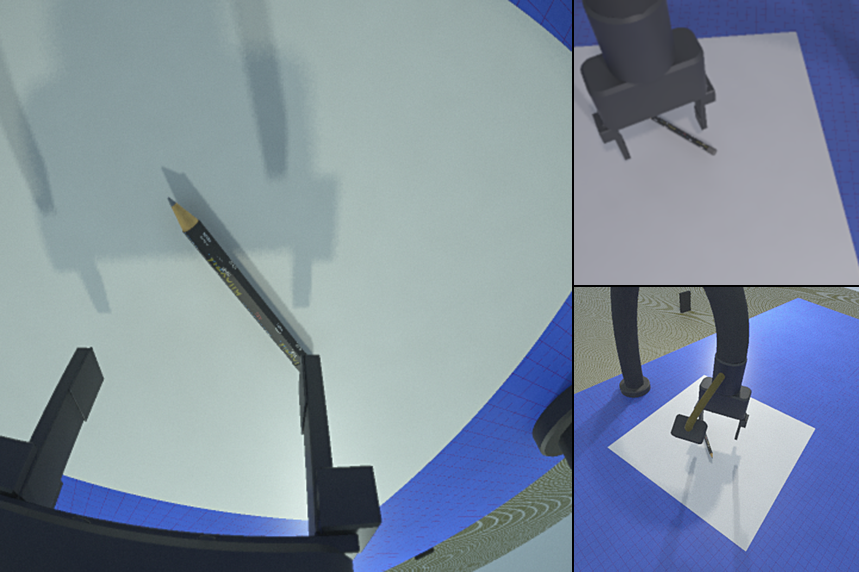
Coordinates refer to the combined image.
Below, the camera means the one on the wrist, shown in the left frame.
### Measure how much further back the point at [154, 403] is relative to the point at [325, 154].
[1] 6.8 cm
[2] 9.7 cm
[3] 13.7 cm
[1]

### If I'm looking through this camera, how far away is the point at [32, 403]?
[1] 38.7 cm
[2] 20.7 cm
[2]

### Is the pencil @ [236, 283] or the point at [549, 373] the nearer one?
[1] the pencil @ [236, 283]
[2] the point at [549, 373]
[1]

